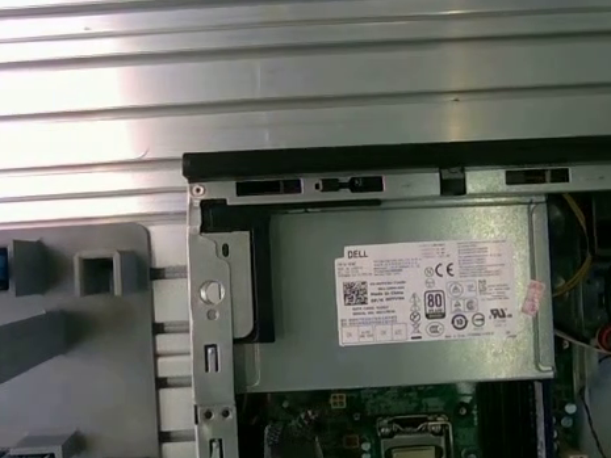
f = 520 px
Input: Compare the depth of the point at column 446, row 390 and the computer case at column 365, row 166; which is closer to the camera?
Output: computer case at column 365, row 166
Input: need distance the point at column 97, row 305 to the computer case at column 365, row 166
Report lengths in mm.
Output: 240
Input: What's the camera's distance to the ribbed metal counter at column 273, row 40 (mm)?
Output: 386
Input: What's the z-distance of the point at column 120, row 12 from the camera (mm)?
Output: 376
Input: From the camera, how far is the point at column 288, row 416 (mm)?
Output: 356
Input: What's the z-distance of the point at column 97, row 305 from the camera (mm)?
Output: 360
